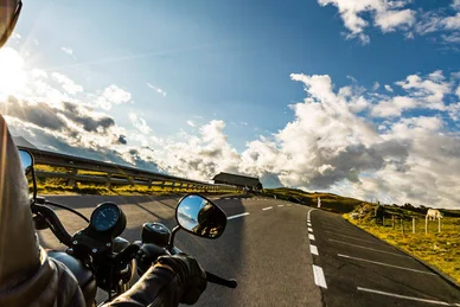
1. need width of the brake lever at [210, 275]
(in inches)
Around 0.7 inches.
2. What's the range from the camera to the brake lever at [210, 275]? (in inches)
Around 33.6 inches.
